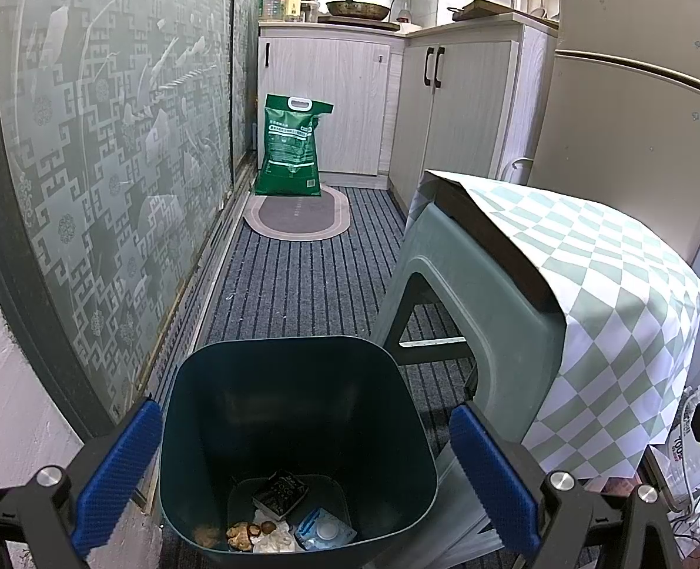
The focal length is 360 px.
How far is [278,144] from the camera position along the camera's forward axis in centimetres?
134.5

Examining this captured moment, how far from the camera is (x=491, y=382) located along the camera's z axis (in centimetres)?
24.3

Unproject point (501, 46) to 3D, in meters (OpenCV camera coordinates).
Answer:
(0.332, -0.492, 0.585)

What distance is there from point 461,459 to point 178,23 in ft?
2.24

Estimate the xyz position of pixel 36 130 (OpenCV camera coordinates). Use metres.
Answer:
(-0.248, -0.133, 0.190)

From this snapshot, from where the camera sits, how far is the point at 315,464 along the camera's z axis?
48.9cm

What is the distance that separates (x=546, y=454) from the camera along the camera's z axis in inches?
8.55

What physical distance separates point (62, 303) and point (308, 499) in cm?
42.6

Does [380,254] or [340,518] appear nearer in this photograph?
[340,518]

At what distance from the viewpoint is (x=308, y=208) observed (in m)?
1.35

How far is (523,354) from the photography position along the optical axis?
0.695ft

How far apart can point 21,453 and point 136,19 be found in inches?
19.21

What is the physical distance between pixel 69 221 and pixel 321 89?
1.31 meters

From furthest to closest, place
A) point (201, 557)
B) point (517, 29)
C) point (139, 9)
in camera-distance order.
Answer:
1. point (517, 29)
2. point (201, 557)
3. point (139, 9)

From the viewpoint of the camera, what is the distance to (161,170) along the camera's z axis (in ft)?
1.62

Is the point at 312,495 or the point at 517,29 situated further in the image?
the point at 517,29

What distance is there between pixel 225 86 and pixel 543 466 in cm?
105.0

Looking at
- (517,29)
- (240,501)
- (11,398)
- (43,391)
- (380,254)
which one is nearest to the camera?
(11,398)

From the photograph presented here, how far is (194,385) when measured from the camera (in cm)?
33.6

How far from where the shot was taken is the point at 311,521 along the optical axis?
1.406 feet

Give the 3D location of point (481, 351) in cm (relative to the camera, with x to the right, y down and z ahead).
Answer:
(10.1, 4.9, 25.8)

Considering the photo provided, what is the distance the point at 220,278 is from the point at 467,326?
737 millimetres

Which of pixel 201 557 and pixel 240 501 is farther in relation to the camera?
pixel 240 501
